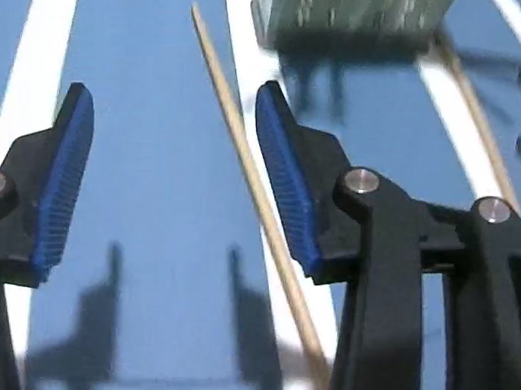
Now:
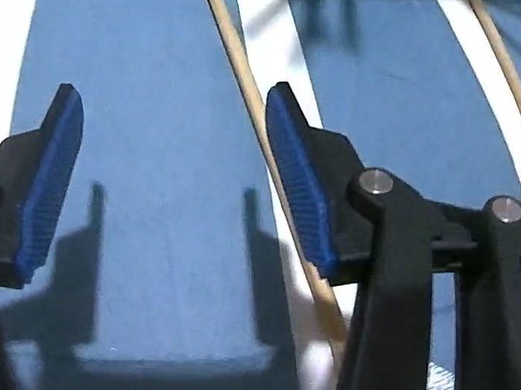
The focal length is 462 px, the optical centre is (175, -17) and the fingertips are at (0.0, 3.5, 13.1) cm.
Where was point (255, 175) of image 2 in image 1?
[250, 236]
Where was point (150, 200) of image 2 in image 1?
[160, 253]
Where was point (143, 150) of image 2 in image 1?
[153, 211]
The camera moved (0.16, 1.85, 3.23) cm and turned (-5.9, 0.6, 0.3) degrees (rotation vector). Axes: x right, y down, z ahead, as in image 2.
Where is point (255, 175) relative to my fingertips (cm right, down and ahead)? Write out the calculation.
Same point in image 1: (250, 236)
Lens distortion: too large to triangulate
Depth ≈ 16.9 cm
Right of the camera ≈ 3.2 cm
Down from the camera ≈ 7.6 cm
From the fingertips = (right, down, depth) − fingertips = (3.2, 7.6, 16.9) − (0.0, 3.5, 13.1) = (3.2, 4.1, 3.8) cm
Would the fingertips close on that exact spot? no
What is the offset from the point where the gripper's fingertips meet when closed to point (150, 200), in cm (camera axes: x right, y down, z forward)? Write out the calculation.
Same point in image 1: (160, 253)
Lens distortion: too large to triangulate
Depth ≈ 15.8 cm
Right of the camera ≈ -0.9 cm
Down from the camera ≈ 8.1 cm
From the fingertips = (right, down, depth) − fingertips = (-0.9, 8.1, 15.8) − (0.0, 3.5, 13.1) = (-0.9, 4.6, 2.7) cm
Would the fingertips close on that exact spot? no
